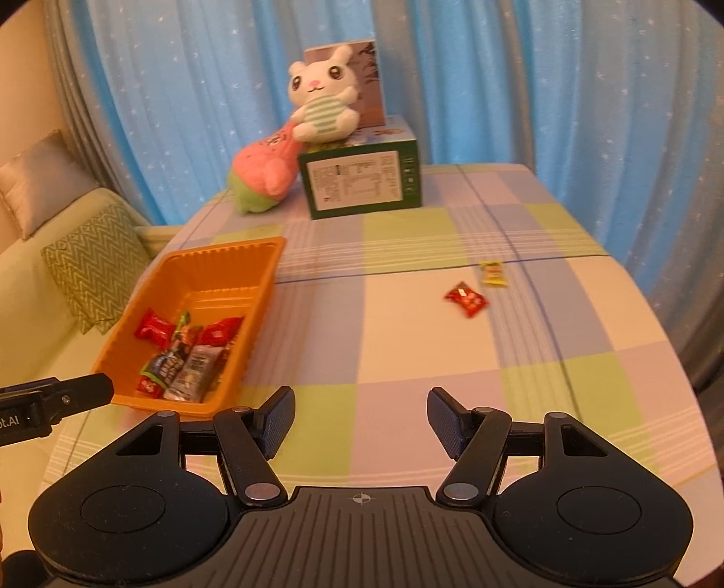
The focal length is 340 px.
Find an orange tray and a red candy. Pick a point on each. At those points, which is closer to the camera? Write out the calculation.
Orange tray: at (215, 282), depth ~ 48.2 cm
Red candy: at (464, 295), depth ~ 38.7 cm
Compare the depths: 38.7 < 48.2
Closer to the camera: red candy
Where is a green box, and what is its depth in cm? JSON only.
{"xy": [368, 172], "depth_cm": 53.9}
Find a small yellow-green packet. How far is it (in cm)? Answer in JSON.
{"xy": [493, 276], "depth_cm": 41.5}
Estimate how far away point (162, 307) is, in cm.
43.8
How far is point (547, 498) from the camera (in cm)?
5.0
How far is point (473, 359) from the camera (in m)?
0.34
